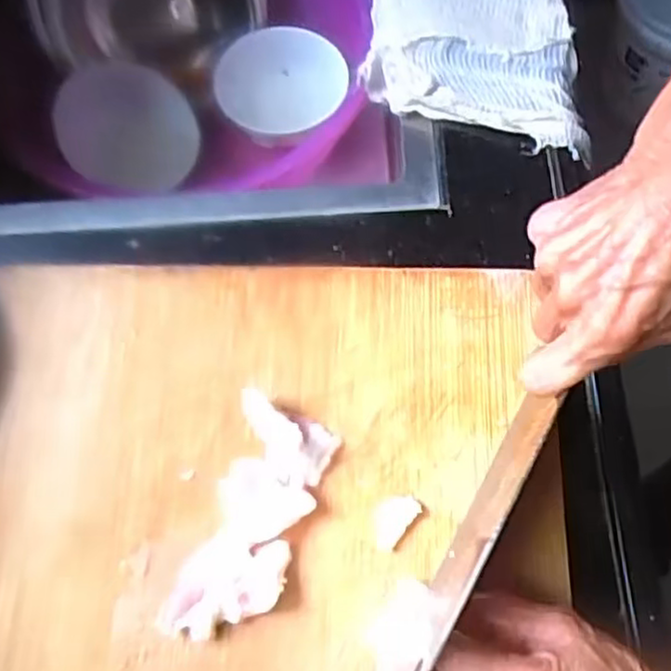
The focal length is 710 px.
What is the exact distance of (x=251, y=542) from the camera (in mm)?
368

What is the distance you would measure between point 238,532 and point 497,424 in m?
0.146

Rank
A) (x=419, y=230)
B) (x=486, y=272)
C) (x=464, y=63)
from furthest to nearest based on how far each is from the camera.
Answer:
(x=464, y=63), (x=419, y=230), (x=486, y=272)

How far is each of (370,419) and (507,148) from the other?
0.706 ft

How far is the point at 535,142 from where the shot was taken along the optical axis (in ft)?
1.534

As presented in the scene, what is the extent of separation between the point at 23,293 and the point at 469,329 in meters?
0.261

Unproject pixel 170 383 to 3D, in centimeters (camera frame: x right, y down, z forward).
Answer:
(-9.0, 2.7, 41.5)

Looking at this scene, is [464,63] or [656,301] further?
[464,63]

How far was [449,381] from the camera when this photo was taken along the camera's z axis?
39.5 cm

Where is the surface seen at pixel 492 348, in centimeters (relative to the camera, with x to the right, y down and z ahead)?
(8.9, 0.7, 39.3)

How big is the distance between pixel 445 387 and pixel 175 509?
6.16 inches

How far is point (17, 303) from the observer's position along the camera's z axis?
0.444 meters

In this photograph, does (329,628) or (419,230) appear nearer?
(329,628)

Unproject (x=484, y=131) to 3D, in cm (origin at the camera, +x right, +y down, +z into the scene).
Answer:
(10.3, -14.0, 47.8)

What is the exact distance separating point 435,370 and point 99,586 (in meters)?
0.204

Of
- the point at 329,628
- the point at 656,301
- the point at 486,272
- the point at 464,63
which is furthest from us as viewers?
the point at 464,63

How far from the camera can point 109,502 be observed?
0.389 metres

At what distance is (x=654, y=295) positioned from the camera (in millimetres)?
262

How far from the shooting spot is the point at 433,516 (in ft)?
1.205

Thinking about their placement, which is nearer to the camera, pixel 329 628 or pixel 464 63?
pixel 329 628

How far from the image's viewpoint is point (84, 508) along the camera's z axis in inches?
15.36

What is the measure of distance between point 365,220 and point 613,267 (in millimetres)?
227

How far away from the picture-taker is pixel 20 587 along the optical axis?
38.1cm
